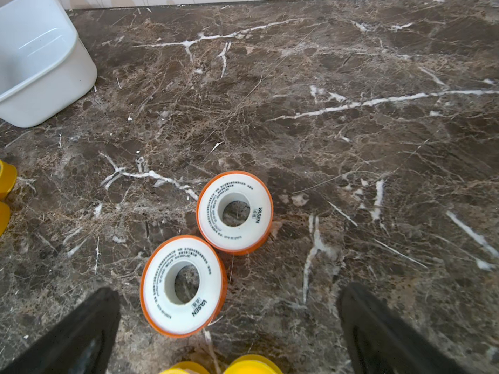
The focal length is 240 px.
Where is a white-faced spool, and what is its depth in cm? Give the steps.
Position in the image: (233, 186)
Endpoints: (226, 251), (243, 171)
Span in the image = √((243 - 226)² + (251 - 171)²) = 82 px
Real span ≈ 7.1 cm
Distance from the camera = focal length × real span / span in the image = 240 × 7.1 / 82 = 20.8 cm
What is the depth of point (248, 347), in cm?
18.9
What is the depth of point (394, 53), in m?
0.30
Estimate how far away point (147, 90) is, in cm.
34.6
